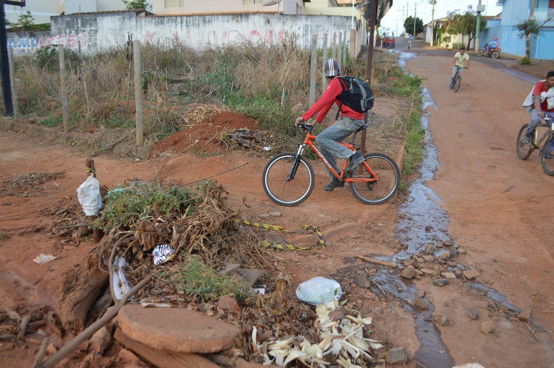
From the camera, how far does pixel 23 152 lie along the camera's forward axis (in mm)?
8891

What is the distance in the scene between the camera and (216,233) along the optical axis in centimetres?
411

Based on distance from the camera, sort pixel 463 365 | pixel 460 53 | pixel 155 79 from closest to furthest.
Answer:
1. pixel 463 365
2. pixel 155 79
3. pixel 460 53

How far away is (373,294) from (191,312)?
65.0 inches

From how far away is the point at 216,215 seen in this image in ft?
13.7

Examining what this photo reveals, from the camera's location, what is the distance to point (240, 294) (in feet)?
11.2

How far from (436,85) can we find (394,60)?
9.59 metres

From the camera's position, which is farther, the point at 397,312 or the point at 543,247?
the point at 543,247

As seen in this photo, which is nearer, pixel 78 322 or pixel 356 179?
pixel 78 322

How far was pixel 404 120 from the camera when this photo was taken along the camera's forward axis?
10.9 meters

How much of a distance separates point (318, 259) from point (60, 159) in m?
5.99

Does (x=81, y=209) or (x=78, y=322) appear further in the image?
(x=81, y=209)

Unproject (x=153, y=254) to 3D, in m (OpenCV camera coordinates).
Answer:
(-1.08, 0.62, 3.87)

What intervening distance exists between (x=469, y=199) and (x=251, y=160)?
142 inches

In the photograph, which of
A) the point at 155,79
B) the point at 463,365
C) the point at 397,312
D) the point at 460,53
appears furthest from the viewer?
the point at 460,53

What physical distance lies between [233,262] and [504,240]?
3.15m

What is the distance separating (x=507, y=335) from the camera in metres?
3.39

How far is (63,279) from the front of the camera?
3891 millimetres

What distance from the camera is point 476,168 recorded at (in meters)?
7.90

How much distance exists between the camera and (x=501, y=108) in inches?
513

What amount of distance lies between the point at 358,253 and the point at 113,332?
102 inches

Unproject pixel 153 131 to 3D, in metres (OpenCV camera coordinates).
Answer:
(-2.53, -1.08, 9.08)

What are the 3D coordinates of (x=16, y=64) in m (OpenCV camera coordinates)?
(-8.36, -3.86, 14.17)
